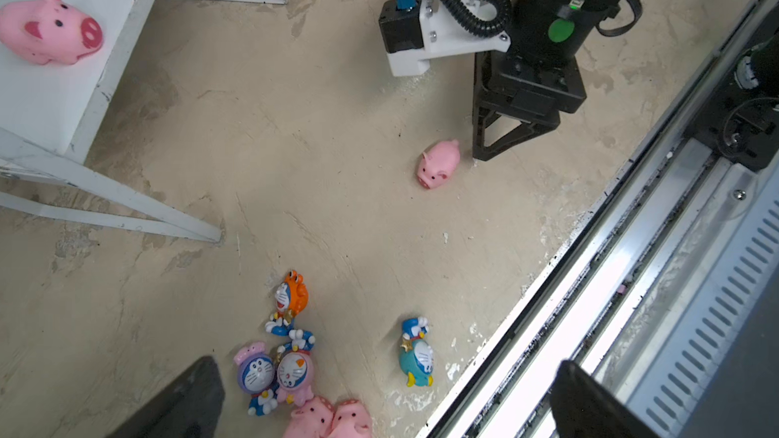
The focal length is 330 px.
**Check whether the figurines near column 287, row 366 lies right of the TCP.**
no

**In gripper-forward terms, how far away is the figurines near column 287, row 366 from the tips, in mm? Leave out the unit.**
121

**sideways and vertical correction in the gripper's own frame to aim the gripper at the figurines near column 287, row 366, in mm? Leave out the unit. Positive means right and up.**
(-80, -153)

